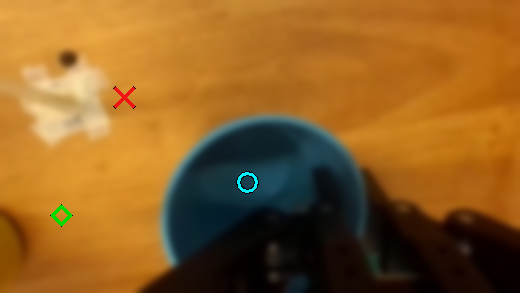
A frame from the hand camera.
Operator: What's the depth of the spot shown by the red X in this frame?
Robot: 21.1 cm.
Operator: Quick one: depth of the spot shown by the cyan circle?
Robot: Close to 20.8 cm.
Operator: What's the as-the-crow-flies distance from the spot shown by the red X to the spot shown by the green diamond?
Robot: I get 7.9 cm.
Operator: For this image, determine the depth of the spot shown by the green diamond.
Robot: The camera is 22.0 cm from the spot shown by the green diamond.
